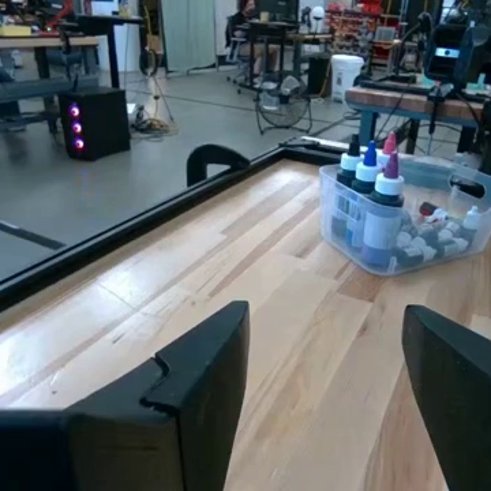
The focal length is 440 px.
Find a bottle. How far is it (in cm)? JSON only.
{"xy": [383, 217], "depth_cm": 44.5}
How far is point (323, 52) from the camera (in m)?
4.867
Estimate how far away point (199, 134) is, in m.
3.901
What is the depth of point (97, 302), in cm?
39.7
